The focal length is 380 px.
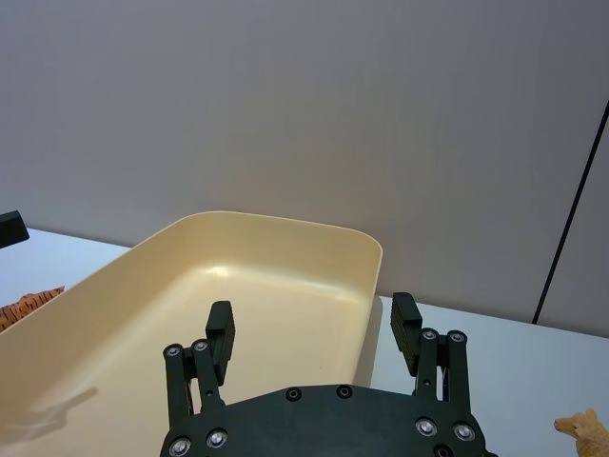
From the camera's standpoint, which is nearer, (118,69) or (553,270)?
(553,270)

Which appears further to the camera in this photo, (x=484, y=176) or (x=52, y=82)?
(x=52, y=82)

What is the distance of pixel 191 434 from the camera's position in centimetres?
10.6

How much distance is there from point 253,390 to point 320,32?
332 mm

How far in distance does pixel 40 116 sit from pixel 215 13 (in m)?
0.302

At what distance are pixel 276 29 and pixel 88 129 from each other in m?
0.289

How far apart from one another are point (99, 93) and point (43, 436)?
0.369 meters

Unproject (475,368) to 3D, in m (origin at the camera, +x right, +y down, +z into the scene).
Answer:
(0.164, 0.133, 0.354)

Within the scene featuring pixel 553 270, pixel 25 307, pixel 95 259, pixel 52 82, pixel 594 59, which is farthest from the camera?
pixel 95 259

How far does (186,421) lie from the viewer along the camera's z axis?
0.110m

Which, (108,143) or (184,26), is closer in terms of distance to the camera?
(184,26)

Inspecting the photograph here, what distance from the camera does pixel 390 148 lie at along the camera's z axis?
37.7 centimetres

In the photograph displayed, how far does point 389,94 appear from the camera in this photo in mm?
354

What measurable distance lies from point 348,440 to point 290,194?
0.352 m

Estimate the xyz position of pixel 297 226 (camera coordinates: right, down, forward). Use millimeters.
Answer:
(-7, -4, 451)

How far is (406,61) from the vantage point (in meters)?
0.336

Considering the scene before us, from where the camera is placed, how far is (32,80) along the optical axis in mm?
474

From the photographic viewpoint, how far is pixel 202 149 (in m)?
0.448

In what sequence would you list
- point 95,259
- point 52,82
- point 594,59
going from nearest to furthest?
1. point 594,59
2. point 52,82
3. point 95,259

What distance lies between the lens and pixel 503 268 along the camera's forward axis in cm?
39.7

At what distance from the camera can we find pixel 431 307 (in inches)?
17.10

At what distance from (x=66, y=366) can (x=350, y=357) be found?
25.3 cm

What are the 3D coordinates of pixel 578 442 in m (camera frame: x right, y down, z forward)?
(0.171, 0.133, 0.232)
